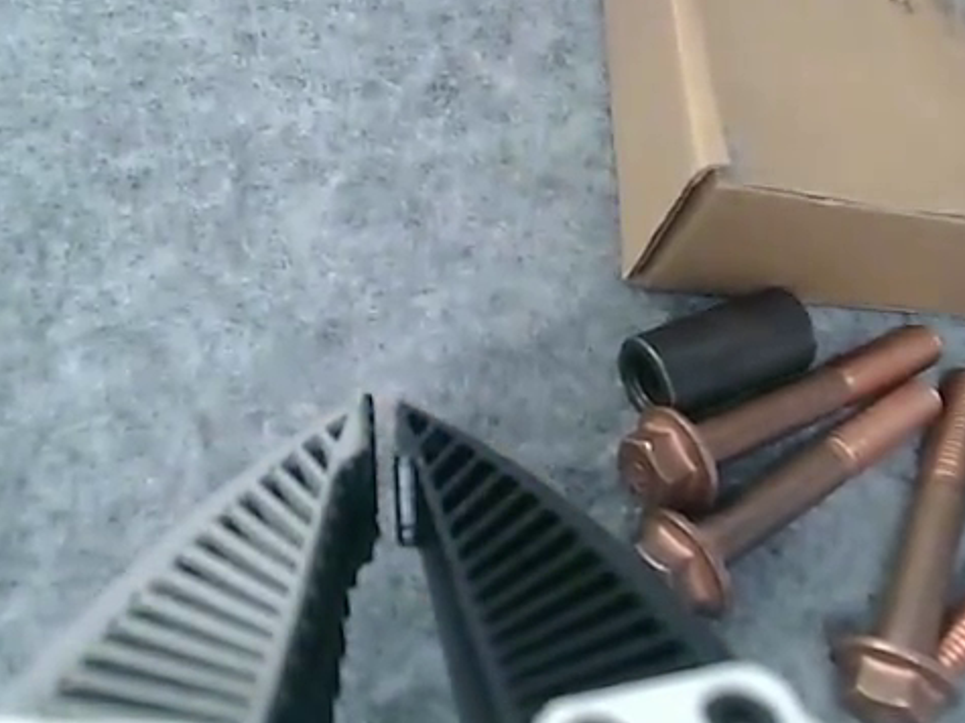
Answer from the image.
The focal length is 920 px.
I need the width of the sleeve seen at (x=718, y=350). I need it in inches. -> About 0.7 inches
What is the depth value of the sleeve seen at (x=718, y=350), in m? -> About 0.171 meters
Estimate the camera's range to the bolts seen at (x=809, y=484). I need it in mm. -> About 169 millimeters
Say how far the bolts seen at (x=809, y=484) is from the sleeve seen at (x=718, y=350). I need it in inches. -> About 1.2 inches
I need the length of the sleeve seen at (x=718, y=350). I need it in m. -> About 0.039 meters
